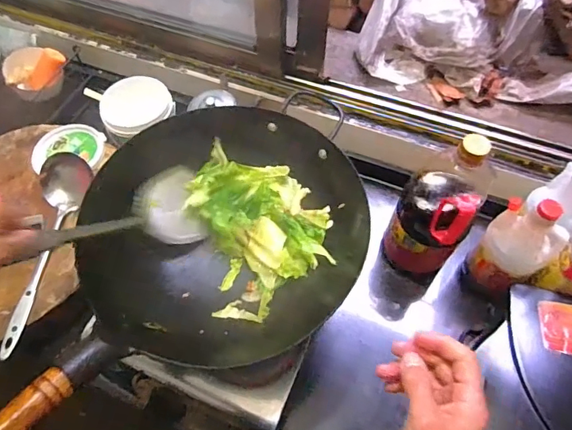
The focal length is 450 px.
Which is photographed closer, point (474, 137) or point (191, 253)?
point (474, 137)

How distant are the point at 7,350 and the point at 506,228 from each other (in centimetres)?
71.8

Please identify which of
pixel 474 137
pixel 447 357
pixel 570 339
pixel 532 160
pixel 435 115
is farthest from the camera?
pixel 435 115

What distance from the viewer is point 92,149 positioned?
79.7 cm

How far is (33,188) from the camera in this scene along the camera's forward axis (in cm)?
75.5

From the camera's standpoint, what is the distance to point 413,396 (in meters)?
0.367

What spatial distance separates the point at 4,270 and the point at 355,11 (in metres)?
0.794

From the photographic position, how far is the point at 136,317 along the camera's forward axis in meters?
0.572

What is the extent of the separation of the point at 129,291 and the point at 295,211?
24.1cm

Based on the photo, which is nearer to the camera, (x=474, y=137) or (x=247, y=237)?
(x=474, y=137)

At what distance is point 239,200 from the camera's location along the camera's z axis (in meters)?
0.649

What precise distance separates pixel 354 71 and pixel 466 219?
1.334ft

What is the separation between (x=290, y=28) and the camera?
74.7 cm

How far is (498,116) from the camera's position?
821 mm

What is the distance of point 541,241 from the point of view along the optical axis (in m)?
0.617

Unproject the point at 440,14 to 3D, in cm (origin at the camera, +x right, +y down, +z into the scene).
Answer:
(27.9, -36.2, 80.6)

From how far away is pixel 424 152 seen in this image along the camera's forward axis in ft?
2.541

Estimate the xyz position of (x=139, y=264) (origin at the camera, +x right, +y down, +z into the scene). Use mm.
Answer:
(-189, 64, 578)

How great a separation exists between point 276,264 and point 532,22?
2.158 ft

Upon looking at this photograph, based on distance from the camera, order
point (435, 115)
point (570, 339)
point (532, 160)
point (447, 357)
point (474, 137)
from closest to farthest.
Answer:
point (447, 357)
point (474, 137)
point (570, 339)
point (532, 160)
point (435, 115)

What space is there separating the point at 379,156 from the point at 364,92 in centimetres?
13.4

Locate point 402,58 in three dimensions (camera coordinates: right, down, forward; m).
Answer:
(0.228, -0.305, 0.875)

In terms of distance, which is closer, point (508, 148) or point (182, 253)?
point (182, 253)
